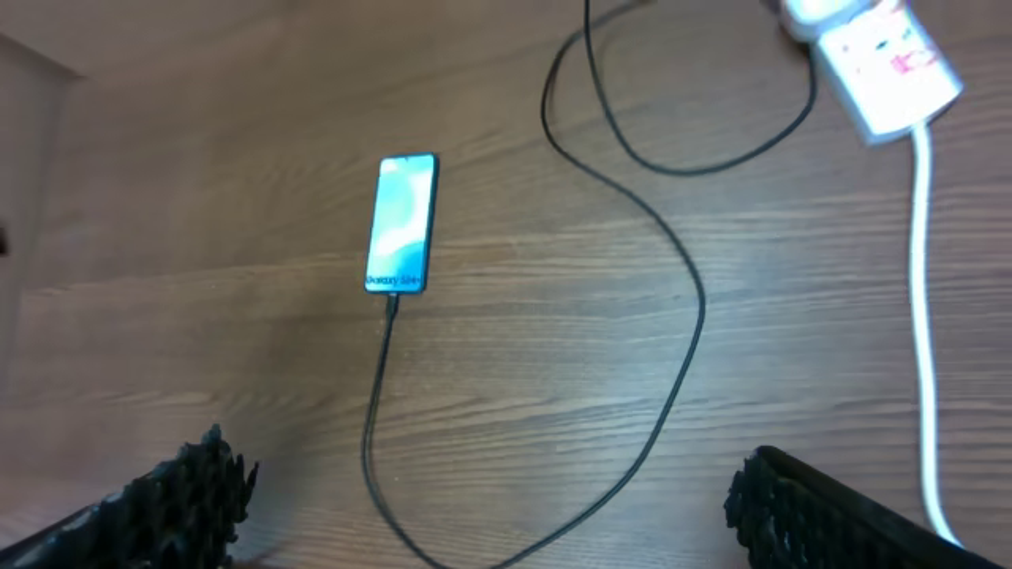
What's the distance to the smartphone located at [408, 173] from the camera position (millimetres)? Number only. 580
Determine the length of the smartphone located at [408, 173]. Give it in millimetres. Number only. 157
